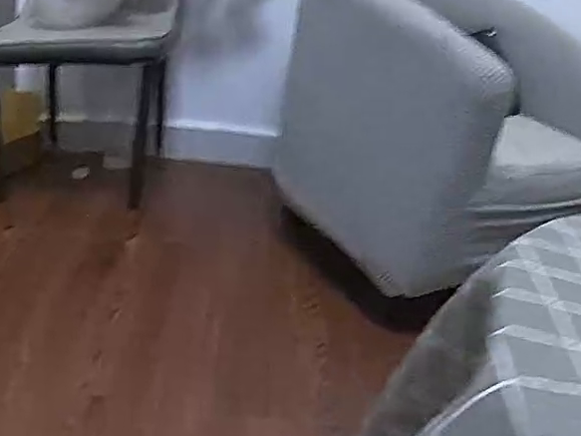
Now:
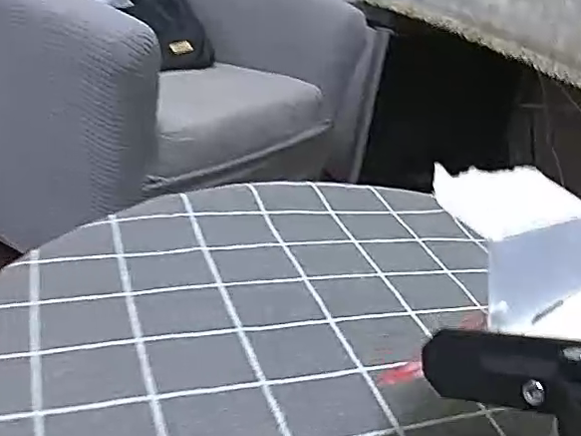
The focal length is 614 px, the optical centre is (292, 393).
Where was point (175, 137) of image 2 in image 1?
[500, 171]
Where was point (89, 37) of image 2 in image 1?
[450, 62]
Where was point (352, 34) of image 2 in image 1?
out of view
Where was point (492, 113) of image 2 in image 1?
out of view
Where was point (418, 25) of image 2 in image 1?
out of view
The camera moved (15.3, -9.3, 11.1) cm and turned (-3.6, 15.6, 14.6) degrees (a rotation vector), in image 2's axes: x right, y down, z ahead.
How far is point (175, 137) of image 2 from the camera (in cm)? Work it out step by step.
In image 1: (500, 171)
Lens distortion: too large to triangulate
Estimated depth ≈ 85.2 cm
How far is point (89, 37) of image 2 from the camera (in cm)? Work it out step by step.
In image 1: (450, 62)
Lens distortion: too large to triangulate
Estimated depth ≈ 65.0 cm
